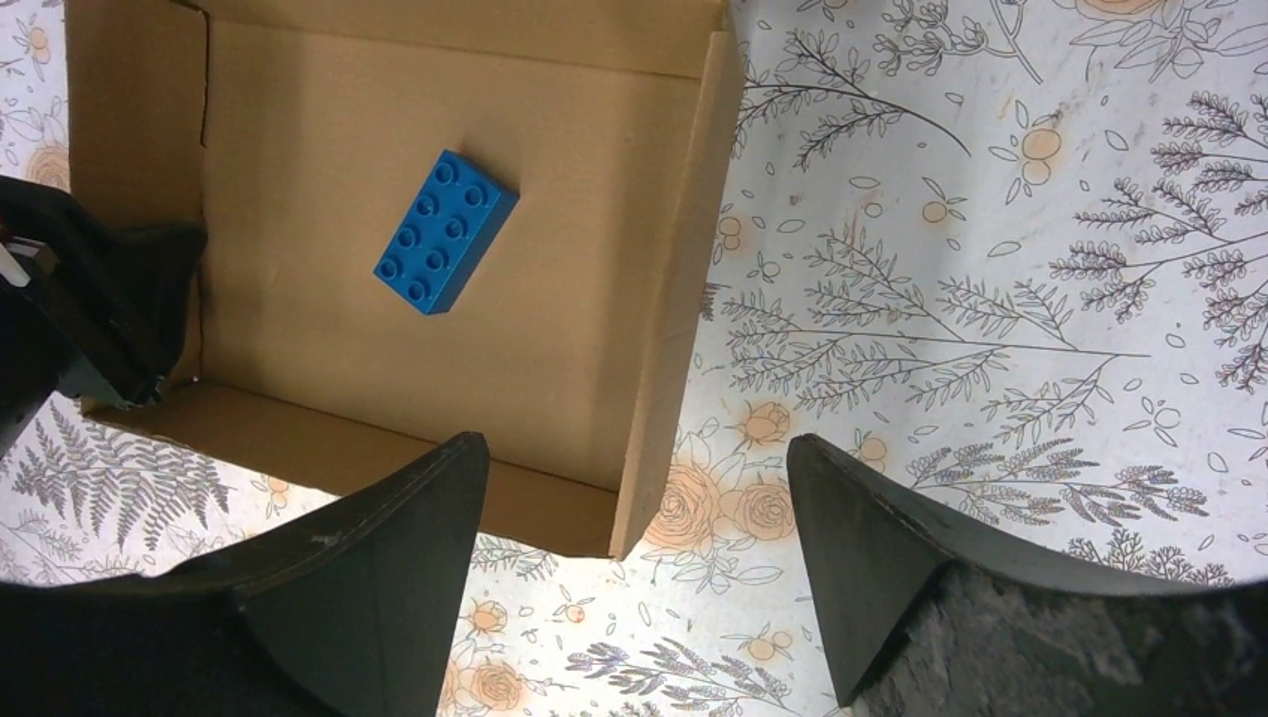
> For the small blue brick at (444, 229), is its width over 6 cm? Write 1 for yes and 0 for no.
0
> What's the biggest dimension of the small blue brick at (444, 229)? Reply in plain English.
The estimated length of the small blue brick at (444, 229) is 6.4 cm.
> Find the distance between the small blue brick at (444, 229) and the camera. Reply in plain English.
The small blue brick at (444, 229) appears at a camera distance of 27.2 cm.
